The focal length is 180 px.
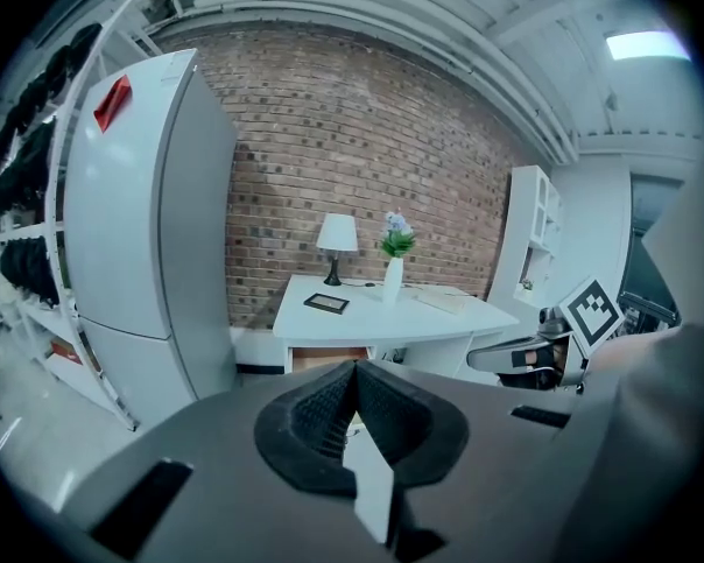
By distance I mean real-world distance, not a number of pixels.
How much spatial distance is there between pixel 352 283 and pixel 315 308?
15.74 inches

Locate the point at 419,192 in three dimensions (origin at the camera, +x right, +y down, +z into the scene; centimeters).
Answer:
(44.0, -57.9, 103.7)

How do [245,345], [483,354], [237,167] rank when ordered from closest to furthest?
[483,354], [237,167], [245,345]

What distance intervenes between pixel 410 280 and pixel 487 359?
1.078m

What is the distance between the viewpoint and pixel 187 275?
47.7 cm

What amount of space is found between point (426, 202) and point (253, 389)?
4.190ft

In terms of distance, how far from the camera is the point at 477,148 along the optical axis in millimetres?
1038

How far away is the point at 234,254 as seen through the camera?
0.865 m

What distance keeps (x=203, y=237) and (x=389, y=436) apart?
822mm

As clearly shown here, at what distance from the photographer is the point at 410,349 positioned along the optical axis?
119.7 cm

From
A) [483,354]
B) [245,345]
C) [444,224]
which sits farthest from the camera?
[444,224]

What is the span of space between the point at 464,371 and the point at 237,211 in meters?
1.670

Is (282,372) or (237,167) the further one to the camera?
(282,372)

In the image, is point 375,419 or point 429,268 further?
point 429,268

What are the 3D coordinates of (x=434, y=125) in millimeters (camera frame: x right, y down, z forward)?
(575, -1081, 907)

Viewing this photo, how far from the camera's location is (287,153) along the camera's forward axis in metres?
0.775

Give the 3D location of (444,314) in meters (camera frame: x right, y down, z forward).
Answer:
(0.424, 0.151, 0.748)

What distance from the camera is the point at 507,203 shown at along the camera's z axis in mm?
1278

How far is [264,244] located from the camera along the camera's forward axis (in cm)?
89.5

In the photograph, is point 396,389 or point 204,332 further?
point 204,332

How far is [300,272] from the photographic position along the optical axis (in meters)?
0.997

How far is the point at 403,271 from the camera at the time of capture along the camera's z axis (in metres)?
1.181

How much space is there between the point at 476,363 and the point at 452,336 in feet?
1.620
